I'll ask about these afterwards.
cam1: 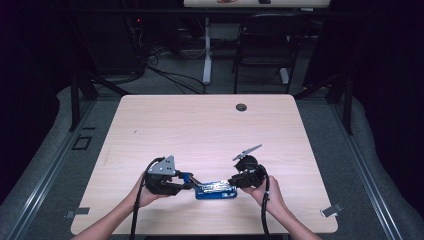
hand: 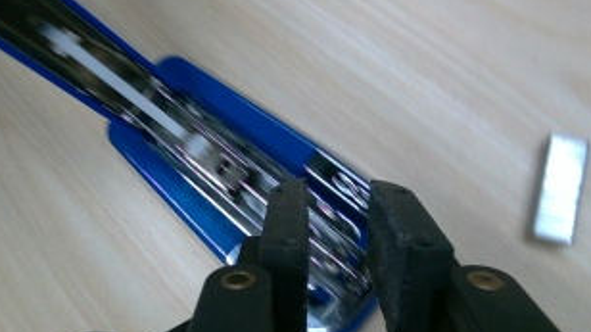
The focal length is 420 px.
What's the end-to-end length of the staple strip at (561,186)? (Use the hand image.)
0.038 m
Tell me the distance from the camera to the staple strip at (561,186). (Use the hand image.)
0.140 m
